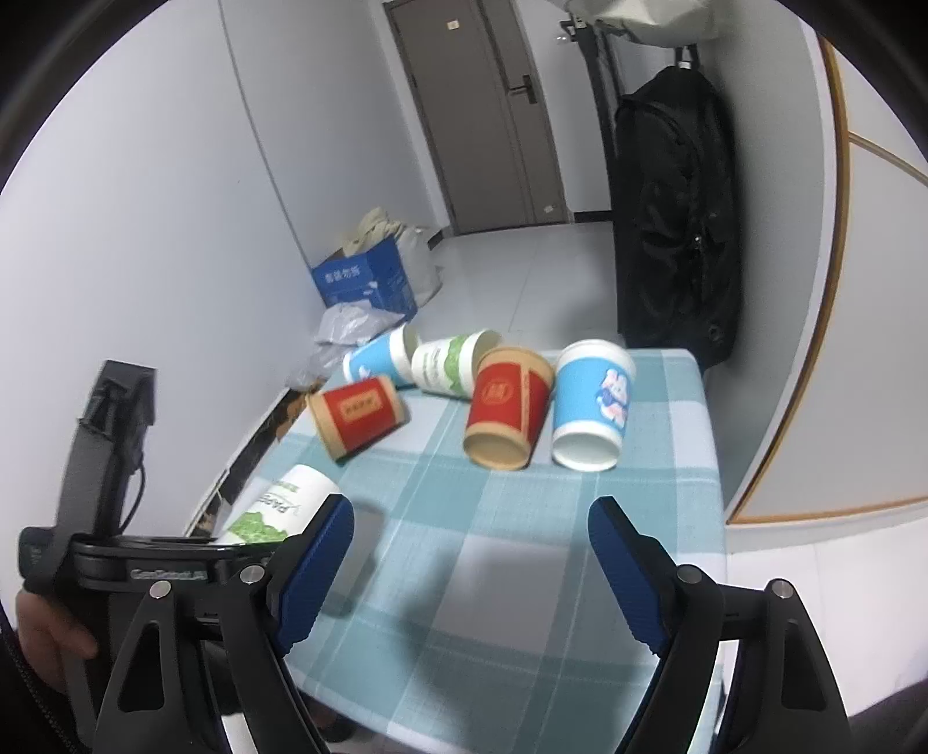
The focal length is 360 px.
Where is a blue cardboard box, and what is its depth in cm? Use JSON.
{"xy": [372, 276], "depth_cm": 128.6}
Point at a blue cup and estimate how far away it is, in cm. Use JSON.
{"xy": [594, 380], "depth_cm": 25.8}
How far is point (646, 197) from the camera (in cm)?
34.4
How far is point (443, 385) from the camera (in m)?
0.357
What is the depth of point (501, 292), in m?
1.588
